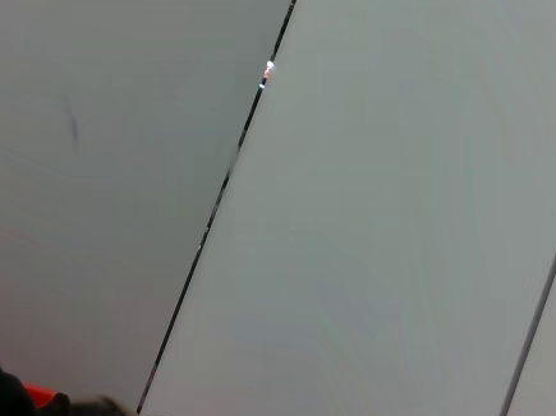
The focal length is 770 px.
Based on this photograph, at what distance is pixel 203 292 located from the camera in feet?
2.48

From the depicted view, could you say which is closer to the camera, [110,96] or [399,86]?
[399,86]

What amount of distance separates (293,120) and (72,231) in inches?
8.76

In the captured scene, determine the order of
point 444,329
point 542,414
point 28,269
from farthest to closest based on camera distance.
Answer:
1. point 28,269
2. point 444,329
3. point 542,414

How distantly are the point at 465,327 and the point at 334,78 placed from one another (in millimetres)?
275

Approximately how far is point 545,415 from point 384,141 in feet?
0.83

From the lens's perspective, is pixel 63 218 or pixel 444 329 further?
pixel 63 218

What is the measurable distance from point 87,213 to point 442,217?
33.5 cm

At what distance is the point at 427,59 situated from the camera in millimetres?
597

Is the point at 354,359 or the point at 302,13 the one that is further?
the point at 302,13

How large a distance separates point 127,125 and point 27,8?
0.418ft

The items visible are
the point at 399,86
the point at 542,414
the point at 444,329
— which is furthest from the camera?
the point at 399,86

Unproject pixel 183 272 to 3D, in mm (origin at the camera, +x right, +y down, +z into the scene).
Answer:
(-92, 63, 768)

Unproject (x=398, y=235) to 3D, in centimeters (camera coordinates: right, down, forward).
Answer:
(8.9, 2.1, 57.2)

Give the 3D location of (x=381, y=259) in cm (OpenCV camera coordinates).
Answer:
(7.8, 3.9, 57.9)

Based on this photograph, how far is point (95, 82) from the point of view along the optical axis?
2.276ft

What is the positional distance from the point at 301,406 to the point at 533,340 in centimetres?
21.5

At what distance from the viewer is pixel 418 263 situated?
0.55 m

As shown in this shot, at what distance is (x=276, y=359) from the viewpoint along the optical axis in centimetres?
64.5

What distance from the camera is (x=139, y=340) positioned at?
760mm

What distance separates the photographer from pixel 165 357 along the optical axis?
77.4 centimetres

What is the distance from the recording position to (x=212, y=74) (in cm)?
74.2

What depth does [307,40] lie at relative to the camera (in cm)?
73.2
